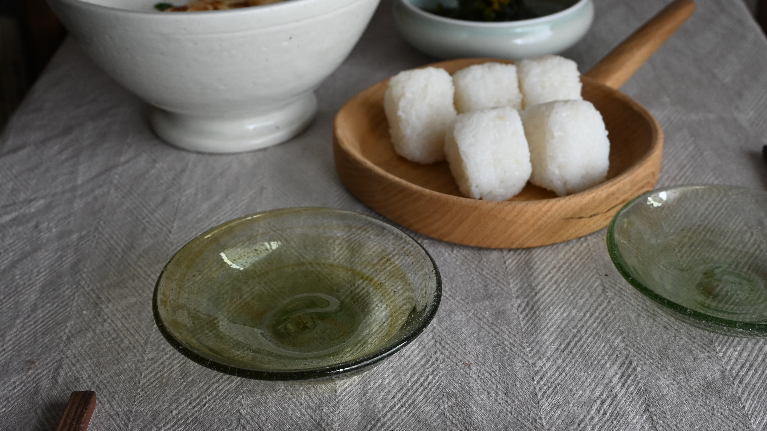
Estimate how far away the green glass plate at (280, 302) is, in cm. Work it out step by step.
Edge pixels: (154, 292), (441, 292)
Actual span ≈ 13.2 cm
Apparent span = 441 - 154 = 287 px
Focal length ≈ 1060 px
Depth = focal length × actual span / apparent span = 1060 × 13.2 / 287 = 48.8 cm
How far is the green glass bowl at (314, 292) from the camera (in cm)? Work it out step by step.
Edge pixels: (153, 294), (440, 292)
Actual span ≈ 13.2 cm
Apparent span = √((440 - 153)² + (294 - 292)²) = 287 px
Depth = focal length × actual span / apparent span = 1060 × 13.2 / 287 = 48.8 cm
